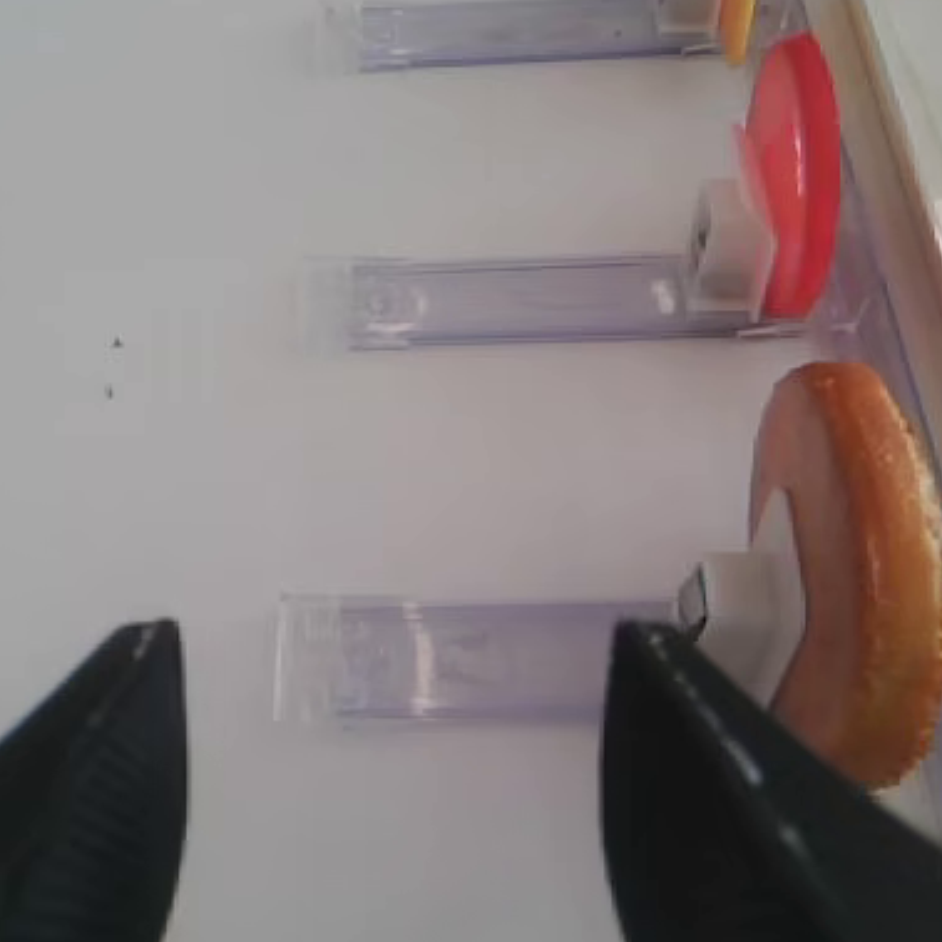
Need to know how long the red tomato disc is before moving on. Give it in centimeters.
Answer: 8.0cm.
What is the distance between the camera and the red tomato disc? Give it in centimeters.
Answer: 34.4cm.
